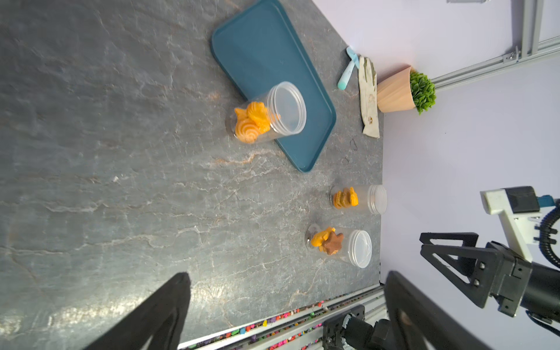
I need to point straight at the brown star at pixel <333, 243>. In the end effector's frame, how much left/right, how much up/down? right by 105 mm / down by 216 mm
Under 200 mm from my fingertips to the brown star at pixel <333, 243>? no
